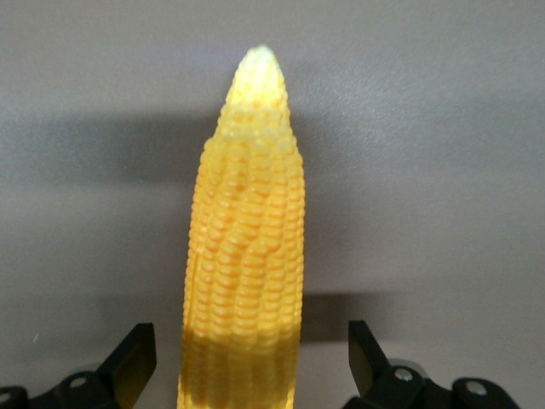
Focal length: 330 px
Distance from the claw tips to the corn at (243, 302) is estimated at 0.053 m.
